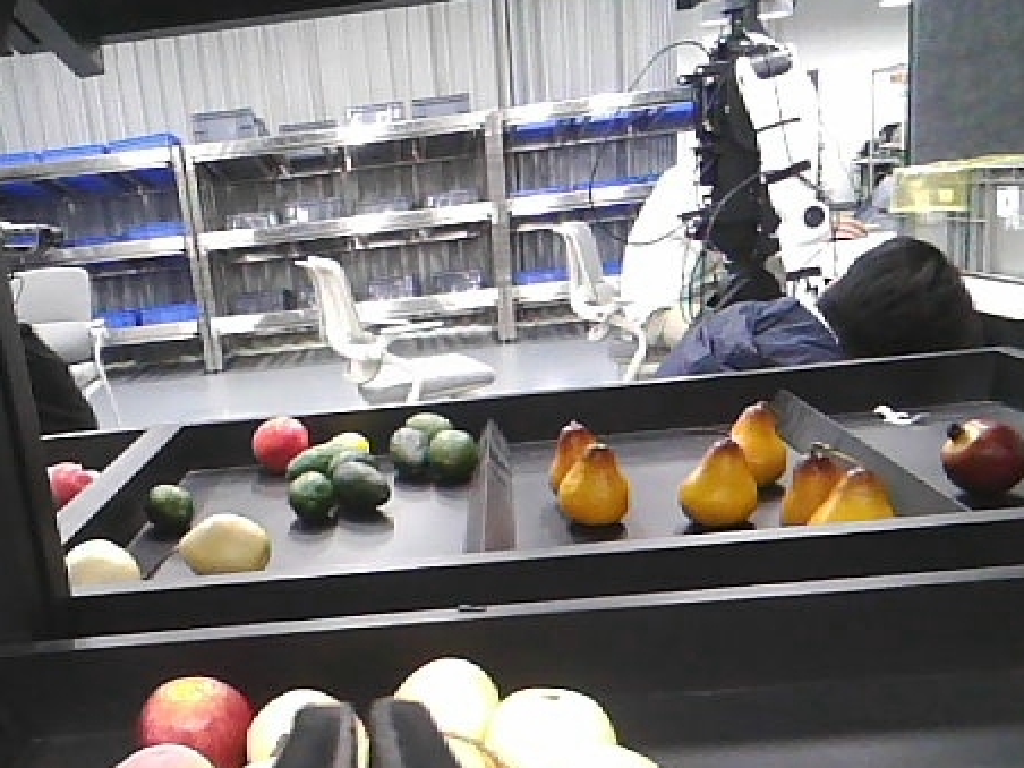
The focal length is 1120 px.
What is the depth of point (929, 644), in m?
0.790
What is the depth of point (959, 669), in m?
0.793
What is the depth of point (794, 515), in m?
1.051
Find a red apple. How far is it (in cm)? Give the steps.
Pixel: (984, 454)
Edge pixels: (976, 494), (995, 420)
Apparent size = √((995 - 976)² + (494 - 420)²) = 76 px
Physical size ≈ 7.6 cm
Depth = focal length × physical size / apparent size = 1120 × 7.6 / 76 = 112.0 cm
